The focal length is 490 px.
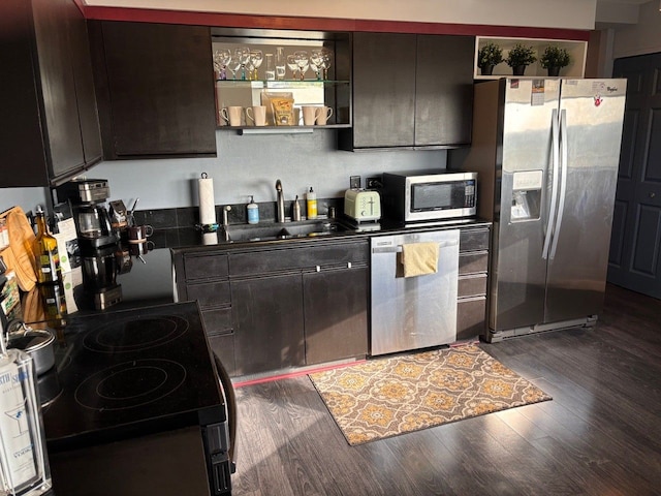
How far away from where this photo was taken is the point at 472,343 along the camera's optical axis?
11.9ft

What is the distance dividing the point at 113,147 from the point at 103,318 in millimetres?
1562

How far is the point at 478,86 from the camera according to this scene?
3494mm

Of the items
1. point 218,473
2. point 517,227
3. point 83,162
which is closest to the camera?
point 218,473

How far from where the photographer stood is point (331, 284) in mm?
3170

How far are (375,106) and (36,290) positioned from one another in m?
2.31

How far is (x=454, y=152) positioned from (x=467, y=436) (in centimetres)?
218

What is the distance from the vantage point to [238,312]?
3027 mm

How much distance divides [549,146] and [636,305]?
1.95m

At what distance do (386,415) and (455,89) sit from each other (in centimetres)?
227

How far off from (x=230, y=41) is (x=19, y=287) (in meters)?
2.05

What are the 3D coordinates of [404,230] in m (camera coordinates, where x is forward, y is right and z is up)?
(3.24, 0.48, 0.11)

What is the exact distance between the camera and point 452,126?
11.7ft

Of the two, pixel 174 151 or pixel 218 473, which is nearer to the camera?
pixel 218 473

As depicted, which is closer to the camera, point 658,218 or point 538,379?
point 538,379

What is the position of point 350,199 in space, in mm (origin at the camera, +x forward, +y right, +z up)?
(3523, 144, 343)

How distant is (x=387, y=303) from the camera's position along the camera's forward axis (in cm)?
331

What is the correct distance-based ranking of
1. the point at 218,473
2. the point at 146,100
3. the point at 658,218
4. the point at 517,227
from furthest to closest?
the point at 658,218, the point at 517,227, the point at 146,100, the point at 218,473

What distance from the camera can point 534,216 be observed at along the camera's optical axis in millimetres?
3496

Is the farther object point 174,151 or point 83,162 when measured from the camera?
point 174,151

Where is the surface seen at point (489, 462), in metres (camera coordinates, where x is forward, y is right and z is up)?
(2.34, 0.75, -1.02)

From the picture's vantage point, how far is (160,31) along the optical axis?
9.47 ft

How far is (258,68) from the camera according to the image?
3301 mm
